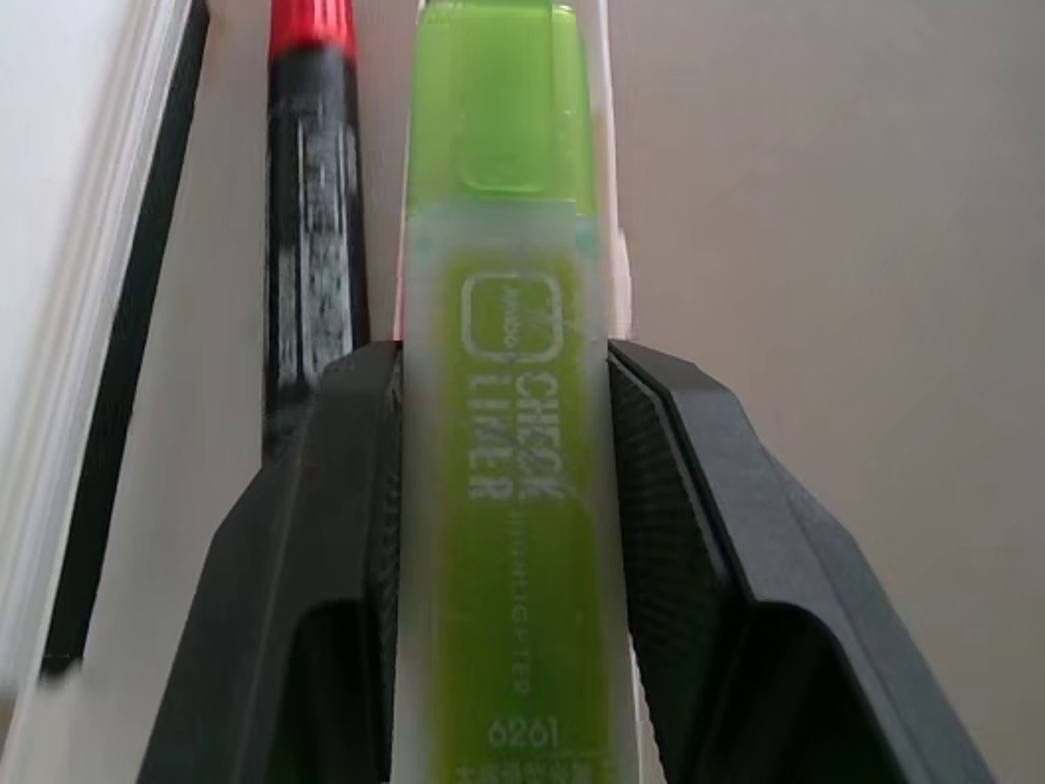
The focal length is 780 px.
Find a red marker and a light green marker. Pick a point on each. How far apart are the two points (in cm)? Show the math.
Red marker: at (309, 193), depth ≈ 13.5 cm
Light green marker: at (511, 389), depth ≈ 8.2 cm
Difference in the image plane ≈ 4.2 cm
Depth difference = 13.5 − 8.2 = 5.3 cm
Distance = √(difference in the image plane² + depth difference²) = √(4.2² + 5.3²) = 6.8 cm
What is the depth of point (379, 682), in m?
0.062
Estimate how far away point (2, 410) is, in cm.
11.2
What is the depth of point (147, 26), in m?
0.144
